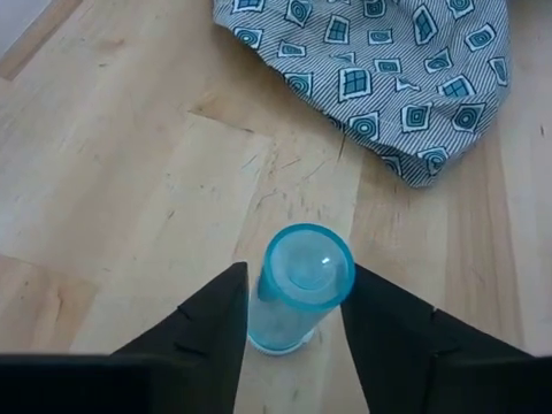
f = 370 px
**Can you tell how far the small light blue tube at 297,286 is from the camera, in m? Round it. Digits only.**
0.09

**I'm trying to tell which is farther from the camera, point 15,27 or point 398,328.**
point 15,27

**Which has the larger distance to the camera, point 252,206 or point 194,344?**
point 252,206

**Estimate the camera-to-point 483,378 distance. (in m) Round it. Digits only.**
0.05

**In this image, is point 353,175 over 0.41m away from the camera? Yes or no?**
no

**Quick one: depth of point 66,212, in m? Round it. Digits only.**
0.15

